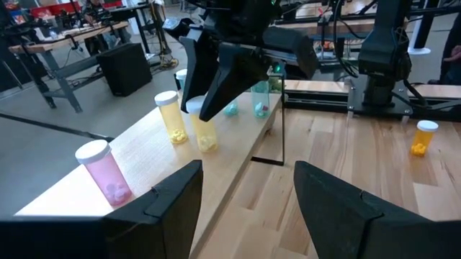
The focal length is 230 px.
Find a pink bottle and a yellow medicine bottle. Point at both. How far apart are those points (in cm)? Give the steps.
Pink bottle: at (94, 155), depth ≈ 19.0 cm
Yellow medicine bottle: at (166, 99), depth ≈ 26.9 cm
Gap in the image plane ≈ 6.7 cm
Depth gap = 26.9 - 19.0 = 7.9 cm
Distance = √(gap in the image plane² + depth gap²) = √(6.7² + 7.9²) = 10.4 cm
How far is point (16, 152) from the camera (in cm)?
229.6
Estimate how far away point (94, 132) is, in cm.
241.6
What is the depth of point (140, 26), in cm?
419.3
